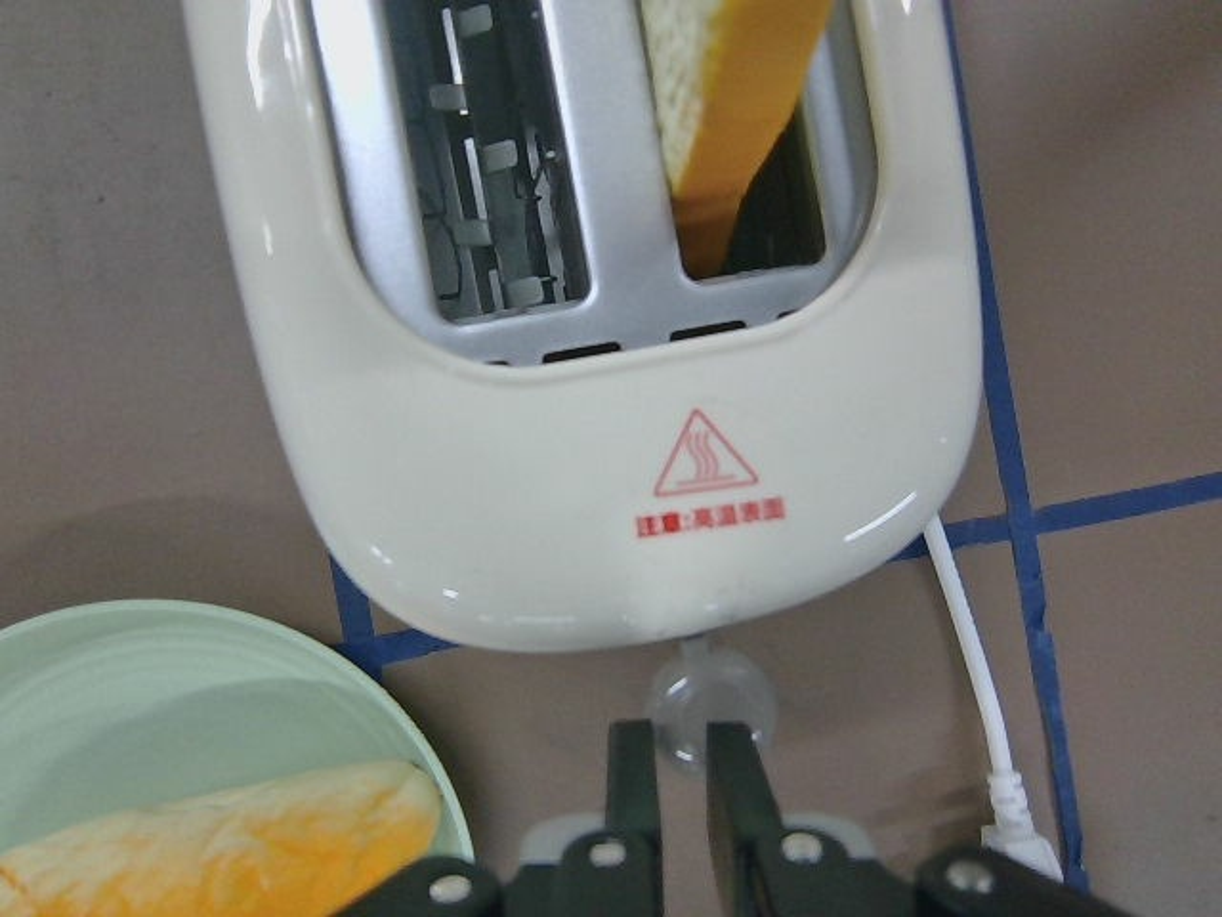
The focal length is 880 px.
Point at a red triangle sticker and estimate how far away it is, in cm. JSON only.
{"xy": [701, 463], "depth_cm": 14.8}
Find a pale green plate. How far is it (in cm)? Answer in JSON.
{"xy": [134, 702], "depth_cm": 28.2}
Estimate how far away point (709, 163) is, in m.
0.141
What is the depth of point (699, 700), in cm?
16.5
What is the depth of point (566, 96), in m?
0.151
